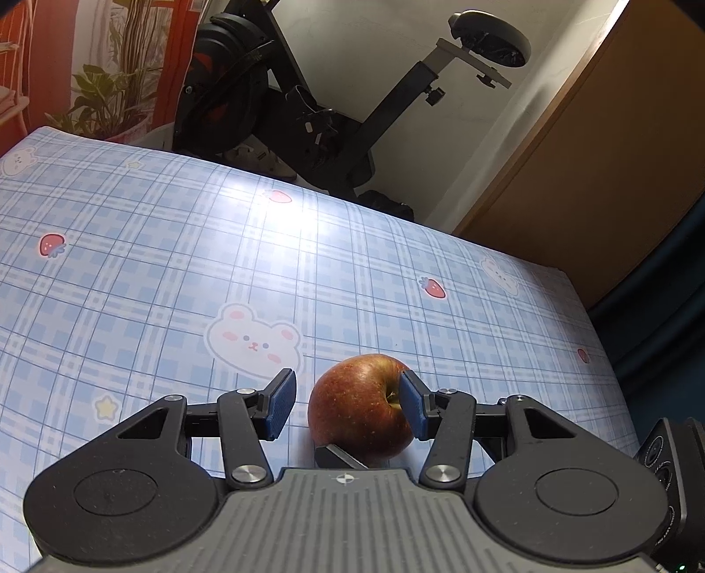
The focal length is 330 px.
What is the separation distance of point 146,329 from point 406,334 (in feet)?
0.650

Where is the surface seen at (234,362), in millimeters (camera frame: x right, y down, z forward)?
(-70, 40, 199)

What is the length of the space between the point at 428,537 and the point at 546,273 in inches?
21.66

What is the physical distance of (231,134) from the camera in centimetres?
91.2

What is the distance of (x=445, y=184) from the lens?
1101mm

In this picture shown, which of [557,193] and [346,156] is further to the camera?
[346,156]

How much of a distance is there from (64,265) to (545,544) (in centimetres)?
28.8

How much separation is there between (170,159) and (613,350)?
0.788m

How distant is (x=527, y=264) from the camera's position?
0.470 meters

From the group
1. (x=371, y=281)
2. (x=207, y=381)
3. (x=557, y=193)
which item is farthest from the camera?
(x=557, y=193)

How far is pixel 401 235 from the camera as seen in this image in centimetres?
35.9

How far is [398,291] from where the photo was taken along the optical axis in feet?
0.979

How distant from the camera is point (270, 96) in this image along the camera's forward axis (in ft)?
2.675

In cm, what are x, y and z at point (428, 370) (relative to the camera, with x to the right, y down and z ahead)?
(6.7, 5.7, 25.6)

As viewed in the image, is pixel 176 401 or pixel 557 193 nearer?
pixel 176 401

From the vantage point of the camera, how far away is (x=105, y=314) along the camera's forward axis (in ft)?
0.581

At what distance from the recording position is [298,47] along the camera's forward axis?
0.908m
